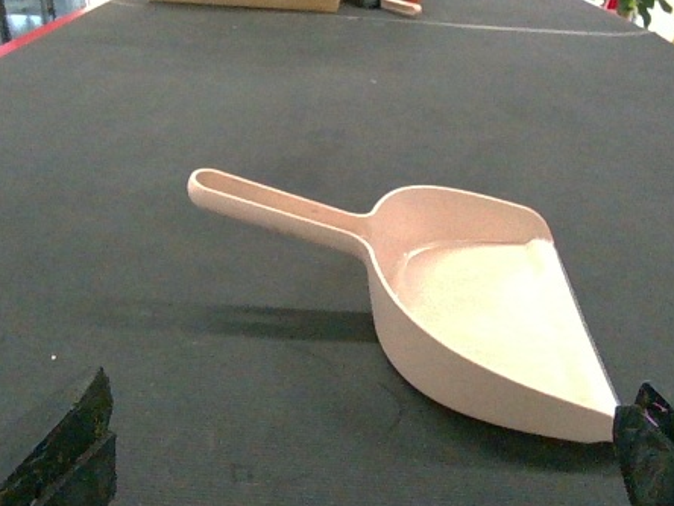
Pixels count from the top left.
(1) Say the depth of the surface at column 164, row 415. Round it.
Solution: 36 cm
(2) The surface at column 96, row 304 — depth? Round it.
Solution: 44 cm
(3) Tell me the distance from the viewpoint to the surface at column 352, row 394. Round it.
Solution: 38 cm
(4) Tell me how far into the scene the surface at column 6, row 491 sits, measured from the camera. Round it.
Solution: 7 cm
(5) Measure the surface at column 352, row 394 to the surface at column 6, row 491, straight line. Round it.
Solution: 32 cm
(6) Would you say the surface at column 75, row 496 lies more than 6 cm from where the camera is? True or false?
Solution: True
